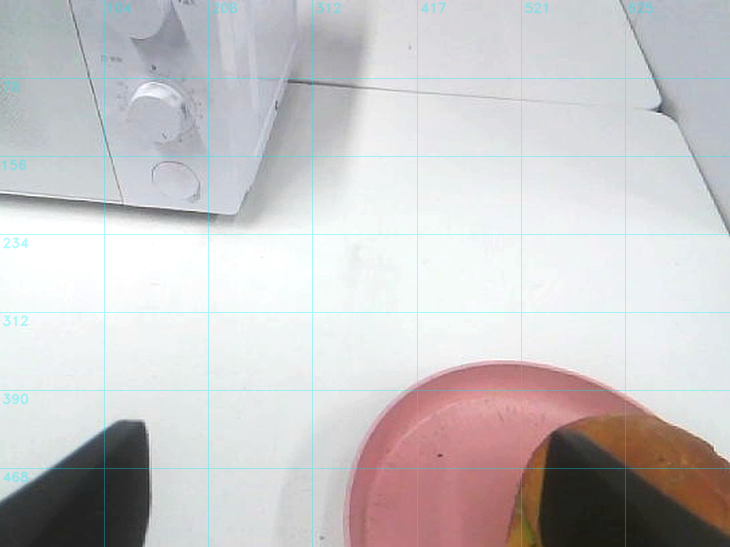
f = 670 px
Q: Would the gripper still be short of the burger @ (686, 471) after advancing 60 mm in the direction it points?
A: yes
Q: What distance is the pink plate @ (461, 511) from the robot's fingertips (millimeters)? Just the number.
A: 274
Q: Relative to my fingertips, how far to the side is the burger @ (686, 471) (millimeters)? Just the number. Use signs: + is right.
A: 144
